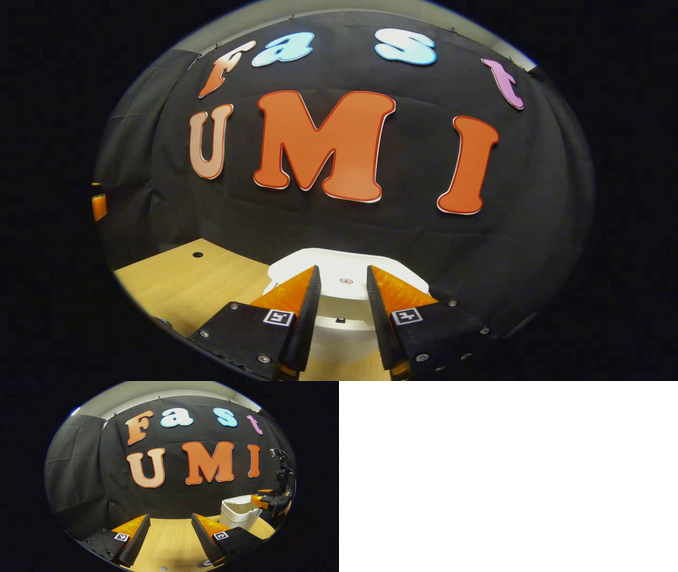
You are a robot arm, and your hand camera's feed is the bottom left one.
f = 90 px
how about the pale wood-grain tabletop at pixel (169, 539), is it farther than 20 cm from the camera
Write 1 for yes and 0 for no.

1

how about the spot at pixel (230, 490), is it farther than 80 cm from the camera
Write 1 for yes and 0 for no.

0

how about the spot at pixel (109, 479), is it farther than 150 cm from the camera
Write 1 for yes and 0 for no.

0

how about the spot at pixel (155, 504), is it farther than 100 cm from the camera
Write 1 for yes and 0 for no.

0

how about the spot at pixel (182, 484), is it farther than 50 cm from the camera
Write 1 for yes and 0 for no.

1

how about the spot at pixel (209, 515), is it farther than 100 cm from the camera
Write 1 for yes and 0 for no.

0

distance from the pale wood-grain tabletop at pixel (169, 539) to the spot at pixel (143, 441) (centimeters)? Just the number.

87.1

